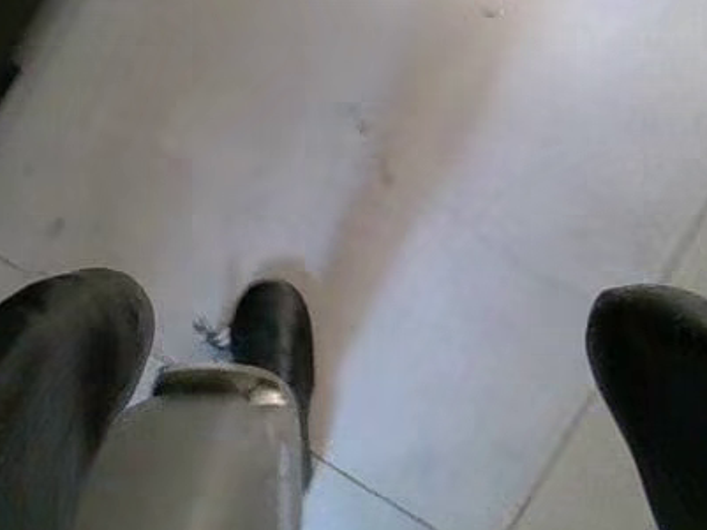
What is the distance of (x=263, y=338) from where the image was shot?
1.967ft

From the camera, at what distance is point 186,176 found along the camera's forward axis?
628 mm

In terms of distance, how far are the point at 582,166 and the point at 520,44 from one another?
118 mm

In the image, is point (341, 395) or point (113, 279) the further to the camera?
point (341, 395)

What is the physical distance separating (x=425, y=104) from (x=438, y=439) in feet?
0.971

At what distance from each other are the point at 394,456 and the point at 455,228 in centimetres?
21.1

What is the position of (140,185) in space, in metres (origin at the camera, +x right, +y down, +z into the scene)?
(-0.194, -0.072, 0.629)

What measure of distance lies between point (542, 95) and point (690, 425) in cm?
57.7

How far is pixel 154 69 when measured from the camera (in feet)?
2.040

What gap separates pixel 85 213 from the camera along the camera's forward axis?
63.2 centimetres

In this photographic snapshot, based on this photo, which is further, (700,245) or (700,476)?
(700,245)

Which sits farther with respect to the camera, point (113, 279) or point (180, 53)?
point (180, 53)

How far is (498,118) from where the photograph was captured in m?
0.622

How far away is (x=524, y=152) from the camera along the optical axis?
0.624 m

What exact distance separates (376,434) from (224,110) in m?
0.320

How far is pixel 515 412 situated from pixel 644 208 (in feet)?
0.684

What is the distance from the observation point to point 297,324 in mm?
620

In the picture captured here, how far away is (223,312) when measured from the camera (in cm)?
63.8

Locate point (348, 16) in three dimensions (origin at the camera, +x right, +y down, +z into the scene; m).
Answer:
(-0.005, -0.220, 0.618)

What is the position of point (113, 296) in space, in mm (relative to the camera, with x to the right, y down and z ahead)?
(-32, 4, 93)

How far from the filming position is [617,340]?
9.8 centimetres
